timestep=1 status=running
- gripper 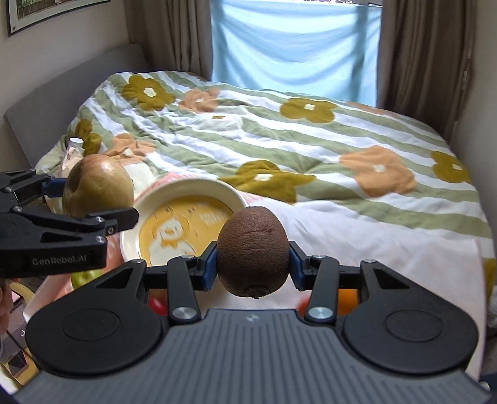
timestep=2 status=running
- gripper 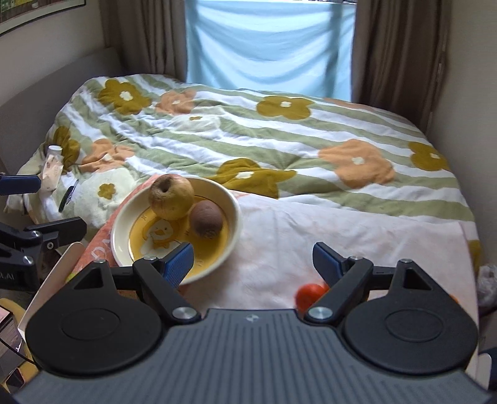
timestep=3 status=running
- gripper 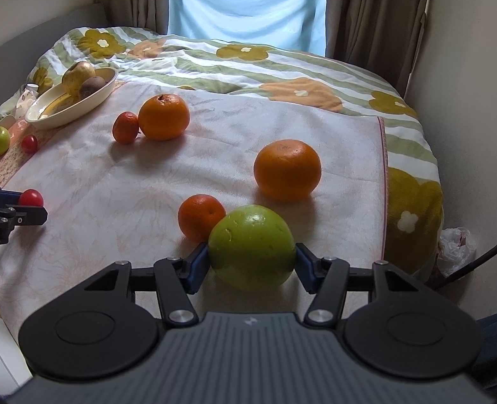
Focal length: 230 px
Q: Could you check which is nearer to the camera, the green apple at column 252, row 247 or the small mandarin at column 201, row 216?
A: green apple
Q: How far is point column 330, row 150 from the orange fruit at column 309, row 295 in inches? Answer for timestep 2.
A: 27.0
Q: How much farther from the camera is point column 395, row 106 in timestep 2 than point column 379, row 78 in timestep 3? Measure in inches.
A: 7.2
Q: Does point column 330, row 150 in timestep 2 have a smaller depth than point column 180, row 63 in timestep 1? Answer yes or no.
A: yes
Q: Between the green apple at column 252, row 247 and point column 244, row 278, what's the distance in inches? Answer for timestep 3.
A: 0.7
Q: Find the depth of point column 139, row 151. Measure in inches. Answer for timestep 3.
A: 9.7
